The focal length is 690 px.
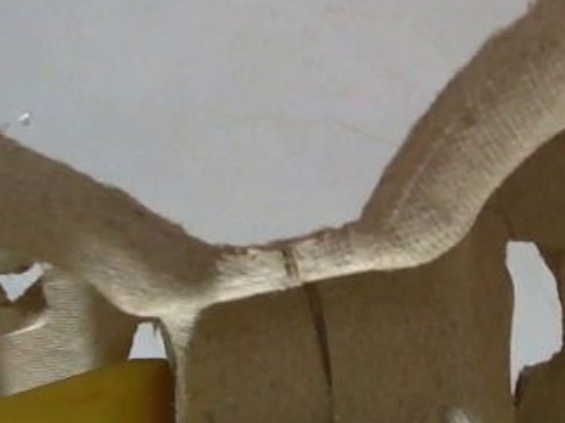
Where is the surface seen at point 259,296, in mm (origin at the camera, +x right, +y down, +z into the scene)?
(-2, 9, 72)

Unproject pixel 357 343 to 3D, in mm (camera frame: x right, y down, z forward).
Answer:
(8, 14, 72)

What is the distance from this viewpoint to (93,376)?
0.09 m

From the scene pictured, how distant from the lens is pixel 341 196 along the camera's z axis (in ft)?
0.90

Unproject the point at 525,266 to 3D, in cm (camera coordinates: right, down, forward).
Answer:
(9.7, 2.2, 26.9)

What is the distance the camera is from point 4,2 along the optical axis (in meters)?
0.28

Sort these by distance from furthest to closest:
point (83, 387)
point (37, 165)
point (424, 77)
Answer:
point (424, 77), point (83, 387), point (37, 165)

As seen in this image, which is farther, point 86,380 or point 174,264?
point 86,380

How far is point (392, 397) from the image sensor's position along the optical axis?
72 mm

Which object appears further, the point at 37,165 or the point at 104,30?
the point at 104,30

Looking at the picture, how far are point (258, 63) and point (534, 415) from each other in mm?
203

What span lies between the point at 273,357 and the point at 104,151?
228 mm

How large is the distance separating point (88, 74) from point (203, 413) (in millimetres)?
233

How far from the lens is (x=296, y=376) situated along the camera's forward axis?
0.07 meters

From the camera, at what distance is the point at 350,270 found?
0.07 m

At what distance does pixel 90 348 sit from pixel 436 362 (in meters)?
0.05

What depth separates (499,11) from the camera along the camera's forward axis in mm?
261

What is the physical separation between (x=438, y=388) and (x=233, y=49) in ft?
0.73

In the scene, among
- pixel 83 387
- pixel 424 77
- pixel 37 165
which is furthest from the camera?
pixel 424 77

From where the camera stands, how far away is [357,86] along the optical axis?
27.1cm

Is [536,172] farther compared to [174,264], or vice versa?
[536,172]

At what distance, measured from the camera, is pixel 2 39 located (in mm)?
286

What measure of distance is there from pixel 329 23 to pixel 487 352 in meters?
0.21
